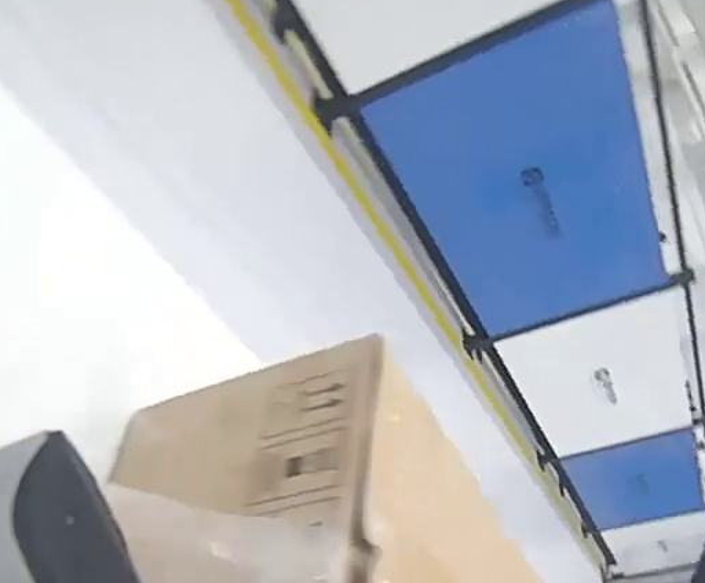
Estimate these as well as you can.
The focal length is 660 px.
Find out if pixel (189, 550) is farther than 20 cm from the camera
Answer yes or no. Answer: yes
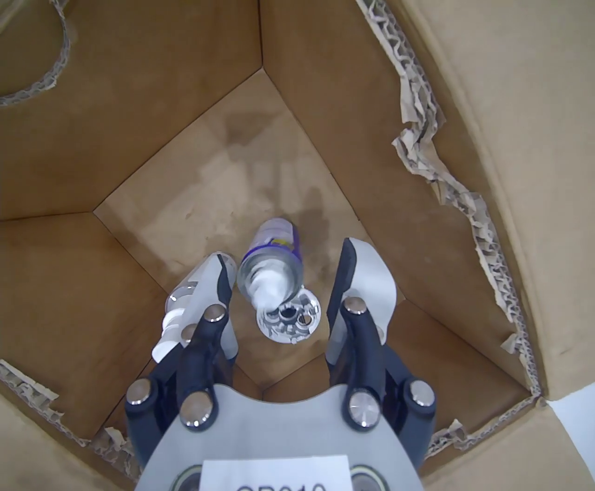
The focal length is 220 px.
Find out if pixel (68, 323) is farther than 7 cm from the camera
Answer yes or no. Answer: yes
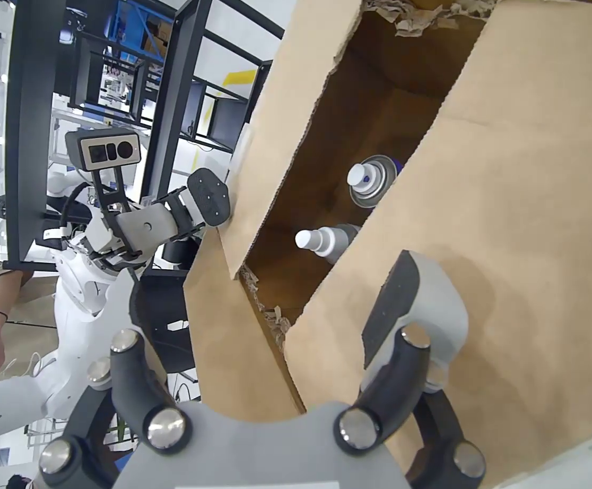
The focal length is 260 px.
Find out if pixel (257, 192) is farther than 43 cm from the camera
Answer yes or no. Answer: no
